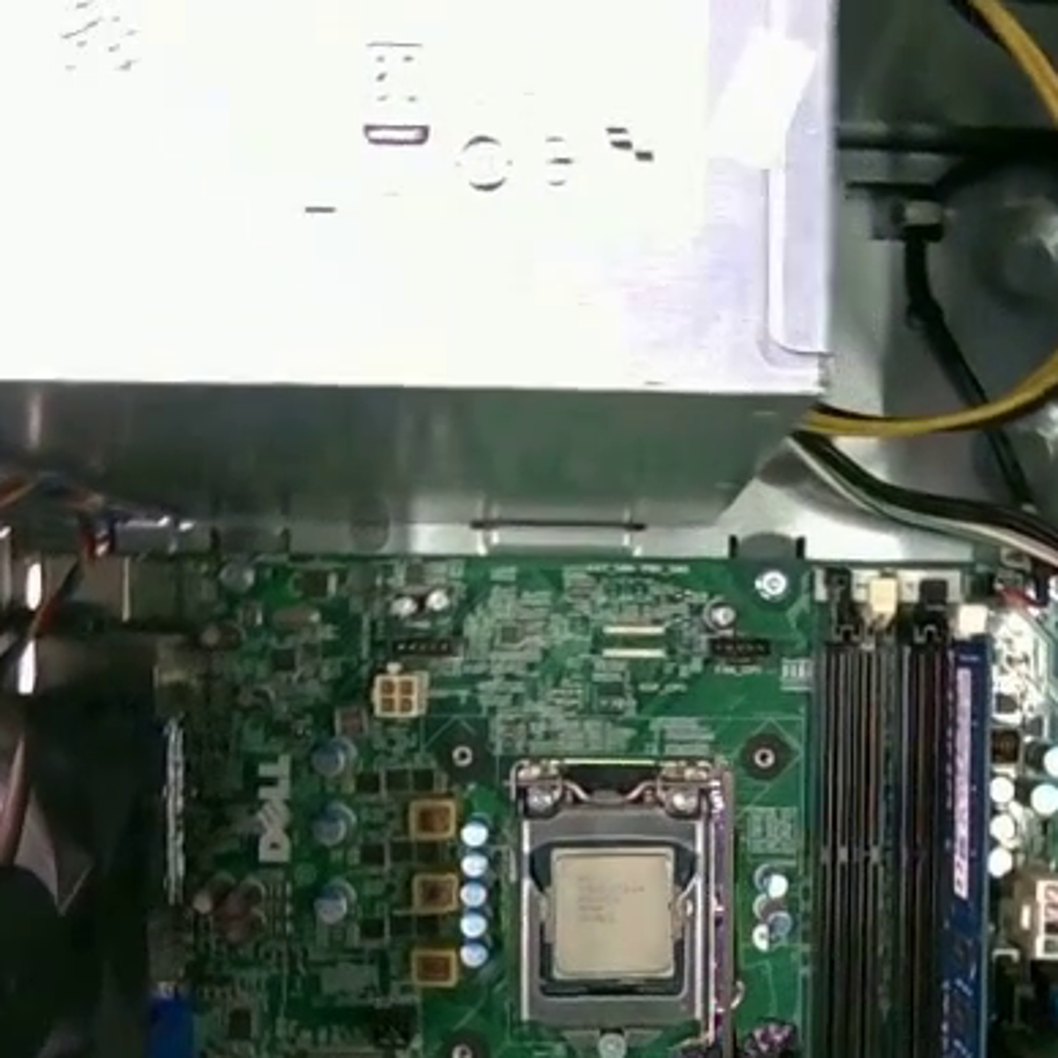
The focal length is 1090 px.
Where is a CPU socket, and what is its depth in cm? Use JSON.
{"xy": [625, 843], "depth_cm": 26.5}
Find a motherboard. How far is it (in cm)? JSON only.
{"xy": [535, 824], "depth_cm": 26.4}
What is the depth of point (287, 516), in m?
0.27
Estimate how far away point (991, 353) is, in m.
0.28
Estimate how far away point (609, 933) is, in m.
0.27
